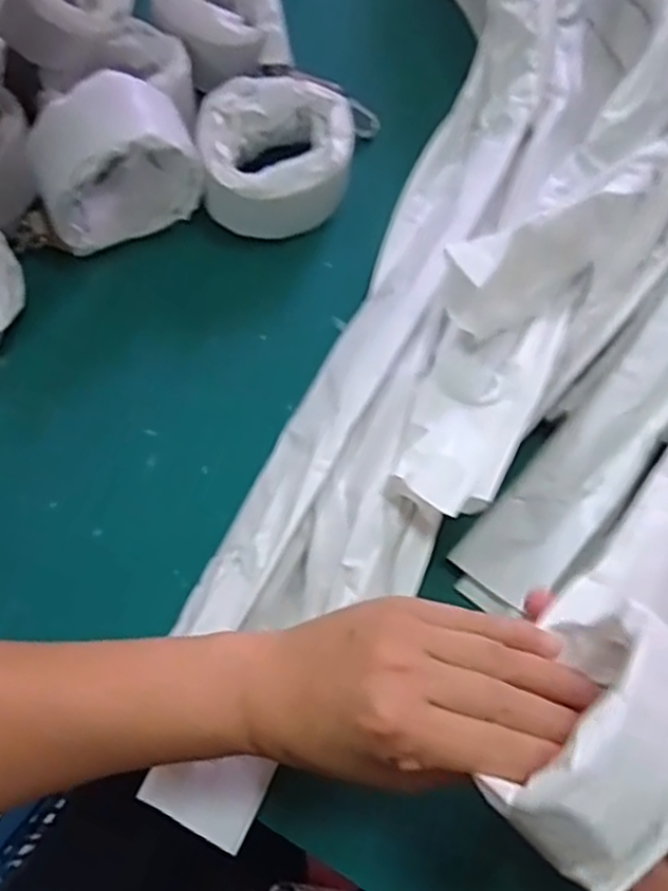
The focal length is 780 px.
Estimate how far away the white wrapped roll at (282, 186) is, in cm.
50.5
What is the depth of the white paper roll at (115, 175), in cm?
48.8
